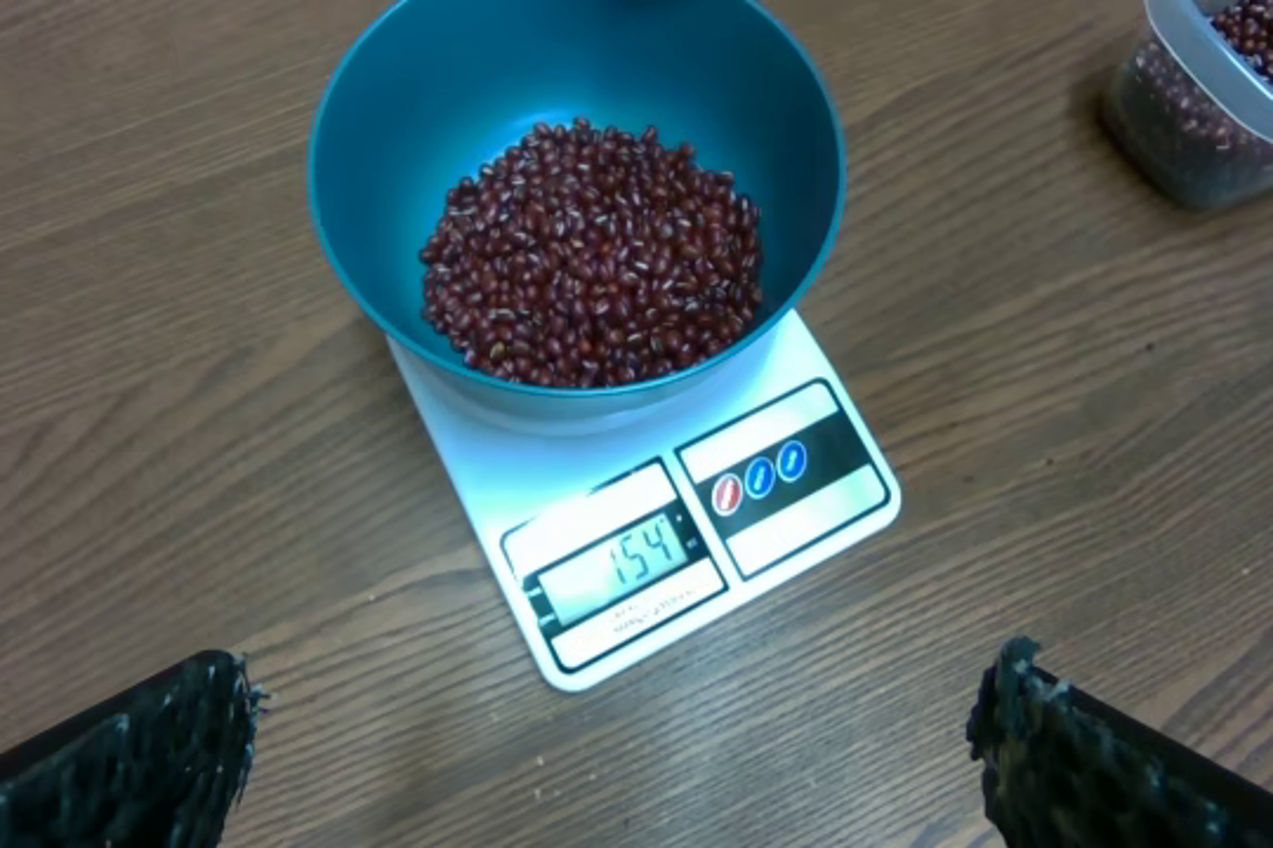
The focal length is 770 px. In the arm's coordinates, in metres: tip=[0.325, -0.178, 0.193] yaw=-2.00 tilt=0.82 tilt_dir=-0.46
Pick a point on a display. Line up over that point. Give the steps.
Display: at (640, 554)
Spot straight below the gripper: (604, 707)
Error right in the picture ≈ 0.013 m
Error up in the picture ≈ 0.053 m
Picture right, in the arm's axes = (cos(yaw), sin(yaw)) = (cos(-2.00), sin(-2.00)) = (-0.416, -0.909)
Picture up, in the arm's axes = (-sin(yaw), cos(yaw)) = (0.909, -0.416)
Move = error right × picture right + error up × picture up = 0.013 × (-0.416, -0.909) + 0.053 × (0.909, -0.416) = (0.043, -0.034) m
Target = tip + move = (0.325, -0.178) + (0.043, -0.034) = (0.368, -0.212) m
Length of the move = √(0.043² + (-0.034)²) = 0.055 m
Lined up to begin with (within 0.02 m)? 0.055 ≥ 0.02, so no
